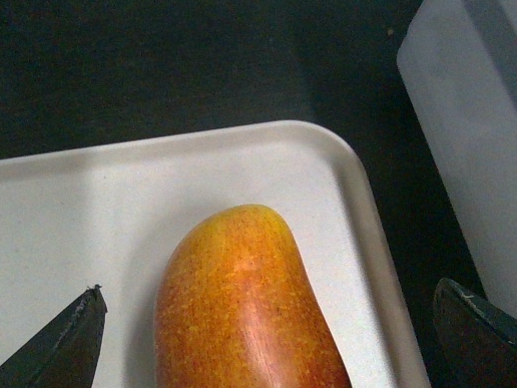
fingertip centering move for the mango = 0.003 m to the left, 0.019 m down
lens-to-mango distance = 0.106 m
